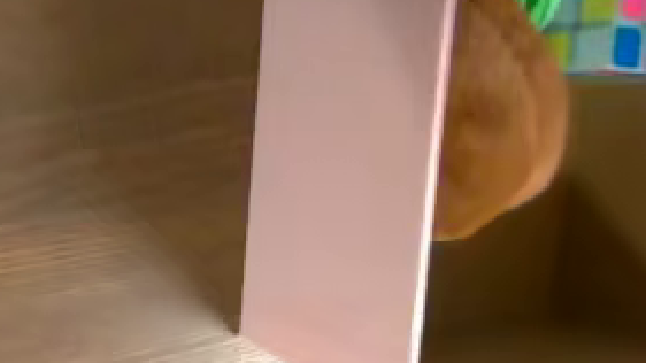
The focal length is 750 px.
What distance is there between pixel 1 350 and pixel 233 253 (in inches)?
3.78

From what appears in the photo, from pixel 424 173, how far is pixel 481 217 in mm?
60

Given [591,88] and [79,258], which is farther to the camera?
[591,88]

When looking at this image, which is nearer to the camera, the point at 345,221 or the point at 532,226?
the point at 345,221

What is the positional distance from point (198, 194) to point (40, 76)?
0.073 meters

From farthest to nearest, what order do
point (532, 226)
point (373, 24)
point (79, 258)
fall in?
point (532, 226) → point (79, 258) → point (373, 24)

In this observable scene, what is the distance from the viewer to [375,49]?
0.237 meters

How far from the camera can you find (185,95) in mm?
280

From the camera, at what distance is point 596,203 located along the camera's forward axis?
38.9 centimetres

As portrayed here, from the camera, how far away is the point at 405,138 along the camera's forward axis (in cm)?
22.3

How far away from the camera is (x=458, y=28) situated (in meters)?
0.246

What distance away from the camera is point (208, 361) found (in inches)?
11.51

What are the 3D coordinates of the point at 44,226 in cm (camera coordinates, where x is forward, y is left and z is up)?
(25.4, 9.8, -1.5)

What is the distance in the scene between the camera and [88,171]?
10.28 inches

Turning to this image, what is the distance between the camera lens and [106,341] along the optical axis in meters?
0.268

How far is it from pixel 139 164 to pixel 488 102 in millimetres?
122

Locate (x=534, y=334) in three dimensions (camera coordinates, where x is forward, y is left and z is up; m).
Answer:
(0.372, -0.101, -0.075)

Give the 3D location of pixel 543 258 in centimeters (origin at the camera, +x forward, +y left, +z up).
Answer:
(39.0, -10.9, -4.0)

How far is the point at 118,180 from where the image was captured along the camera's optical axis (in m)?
0.267

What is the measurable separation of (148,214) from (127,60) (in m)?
0.056

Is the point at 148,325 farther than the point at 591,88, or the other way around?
the point at 591,88

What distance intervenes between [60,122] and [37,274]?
0.177 ft

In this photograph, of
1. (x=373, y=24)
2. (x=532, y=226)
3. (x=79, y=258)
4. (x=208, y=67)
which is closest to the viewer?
(x=373, y=24)
